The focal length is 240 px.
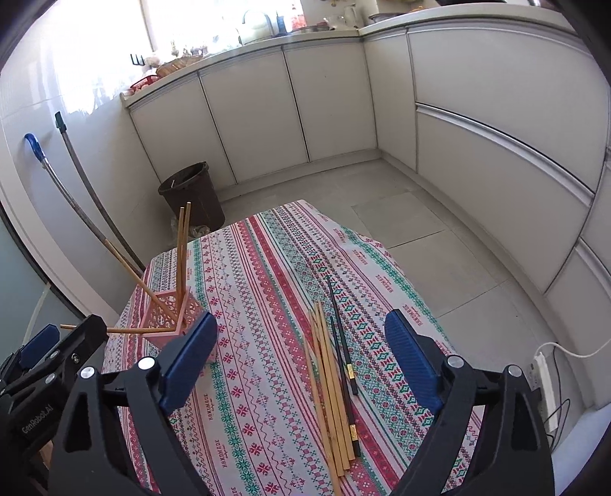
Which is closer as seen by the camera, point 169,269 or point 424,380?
point 424,380

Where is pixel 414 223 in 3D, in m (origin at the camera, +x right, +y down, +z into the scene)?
(0.428, -0.108, 0.817)

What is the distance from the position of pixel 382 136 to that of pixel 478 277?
87.2cm

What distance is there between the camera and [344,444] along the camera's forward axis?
7.57 inches

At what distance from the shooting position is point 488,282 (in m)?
0.551

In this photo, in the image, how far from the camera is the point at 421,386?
0.069 metres

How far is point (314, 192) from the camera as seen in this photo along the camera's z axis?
1.129m

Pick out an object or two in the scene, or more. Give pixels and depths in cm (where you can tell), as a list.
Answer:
- power strip [544,385]
- holder [167,321]: 30.6 cm

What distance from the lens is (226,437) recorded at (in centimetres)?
22.0

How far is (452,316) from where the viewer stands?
52.1cm

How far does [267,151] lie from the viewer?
1.112 metres

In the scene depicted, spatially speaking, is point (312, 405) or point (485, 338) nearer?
point (312, 405)

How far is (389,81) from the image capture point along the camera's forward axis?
30.85 inches

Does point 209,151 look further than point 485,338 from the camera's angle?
Yes

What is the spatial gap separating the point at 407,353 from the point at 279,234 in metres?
0.419

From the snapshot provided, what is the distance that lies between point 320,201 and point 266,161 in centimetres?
37.1

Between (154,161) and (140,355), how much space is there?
104.7 cm

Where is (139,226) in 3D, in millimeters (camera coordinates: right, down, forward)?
(-687, -111, 826)
